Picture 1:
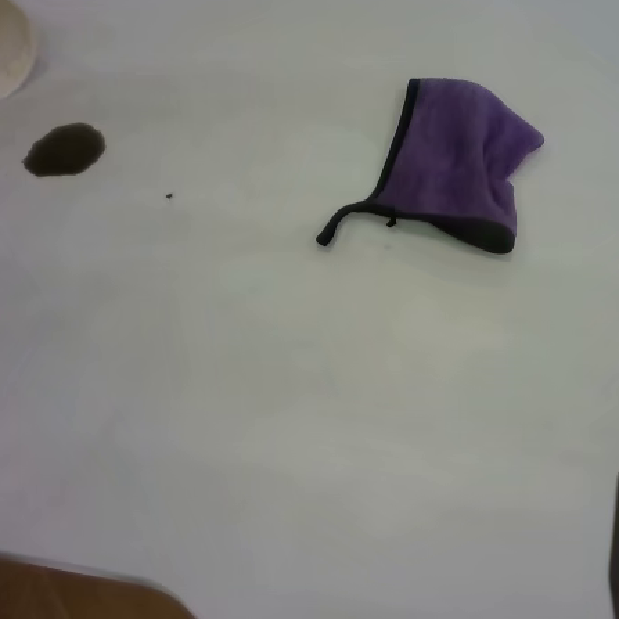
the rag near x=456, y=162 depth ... 57.1 cm.
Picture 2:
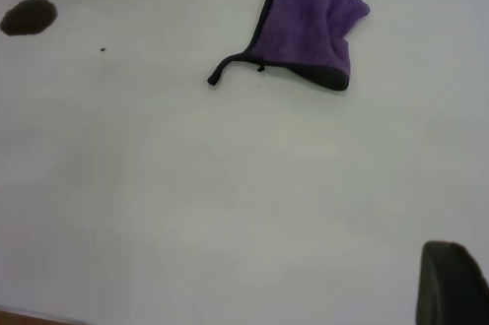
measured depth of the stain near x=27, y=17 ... 58.1 cm.
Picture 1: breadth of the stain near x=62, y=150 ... 5.1 cm.
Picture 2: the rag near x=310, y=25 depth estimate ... 57.0 cm.
